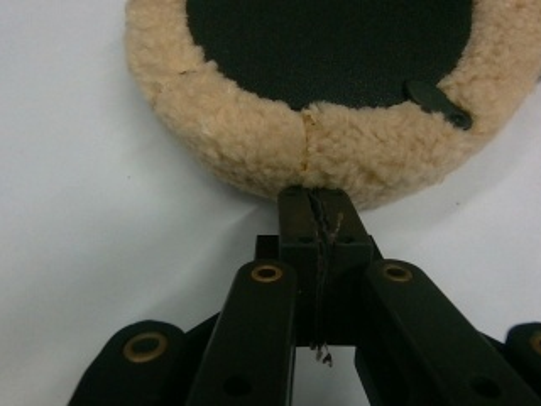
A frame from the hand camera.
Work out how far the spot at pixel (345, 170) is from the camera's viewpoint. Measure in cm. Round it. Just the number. 9
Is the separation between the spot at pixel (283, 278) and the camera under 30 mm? No.
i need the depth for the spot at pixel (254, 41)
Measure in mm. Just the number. 102
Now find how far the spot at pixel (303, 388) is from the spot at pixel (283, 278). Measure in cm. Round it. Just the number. 4
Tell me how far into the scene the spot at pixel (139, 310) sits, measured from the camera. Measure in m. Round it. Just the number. 0.11
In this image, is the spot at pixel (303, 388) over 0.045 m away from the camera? Yes.
